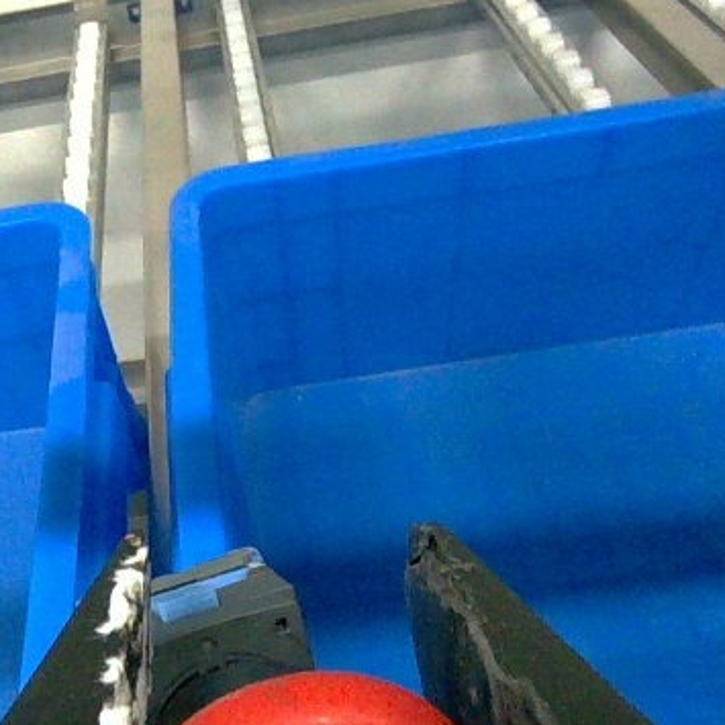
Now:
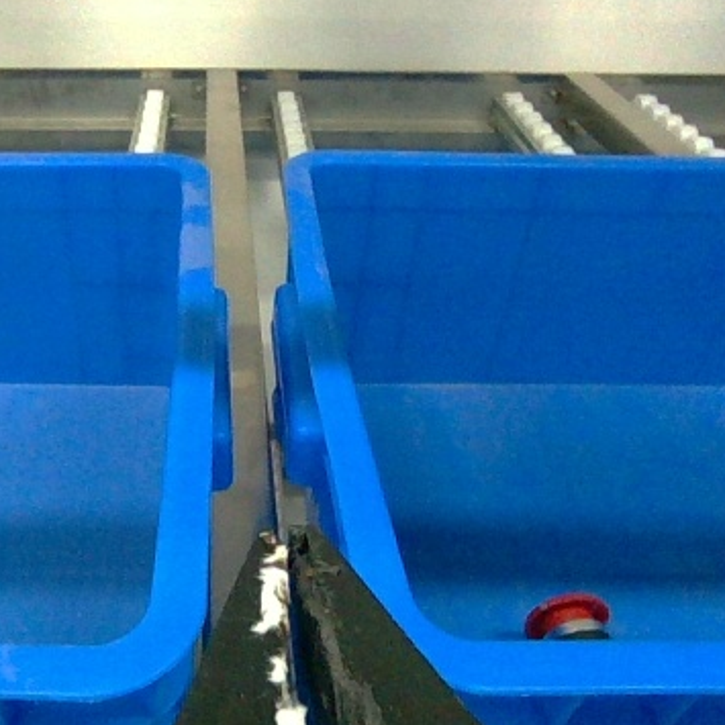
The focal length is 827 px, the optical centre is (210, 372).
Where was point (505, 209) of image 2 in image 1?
[430, 197]
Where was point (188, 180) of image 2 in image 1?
[66, 240]
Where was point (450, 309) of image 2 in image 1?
[391, 302]
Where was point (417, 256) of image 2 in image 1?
[343, 258]
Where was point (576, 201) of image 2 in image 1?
[510, 175]
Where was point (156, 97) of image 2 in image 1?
[90, 31]
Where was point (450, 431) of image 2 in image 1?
[409, 429]
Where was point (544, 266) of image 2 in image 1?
[486, 245]
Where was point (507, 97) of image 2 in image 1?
out of view
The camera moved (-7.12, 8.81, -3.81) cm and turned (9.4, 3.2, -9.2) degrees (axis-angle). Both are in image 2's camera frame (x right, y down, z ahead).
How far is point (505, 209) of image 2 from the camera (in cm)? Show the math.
Same point in image 1: (430, 197)
Lens distortion: small
With the camera's turn undone = (430, 197) rotated by (-9.4, -3.2, 9.2) degrees = (392, 368)
Parallax in y = 368 − 209 = 159 px
Pixels from centre = 368 − 372 = -4 px
Depth = (focal length × move down − pixels from centre × move ahead) ÷ parallax = (827 × 8.81 − (-4) × (-3.81)) ÷ 159 = (7285.87 − 15.24) ÷ 159 = 7270.63 ÷ 159 = 45.7 cm
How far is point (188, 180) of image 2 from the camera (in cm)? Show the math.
Same point in image 1: (66, 240)
Lens distortion: small
With the camera's turn undone = (66, 240) rotated by (-9.4, -3.2, 9.2) degrees = (33, 351)
Parallax in y = 351 − 180 = 171 px
Pixels from centre = 351 − 372 = -21 px
Depth = (focal length × move down − pixels from centre × move ahead) ÷ parallax = (827 × 8.81 − (-21) × (-3.81)) ÷ 171 = (7285.87 − 80.01) ÷ 171 = 7205.86 ÷ 171 = 42.1 cm
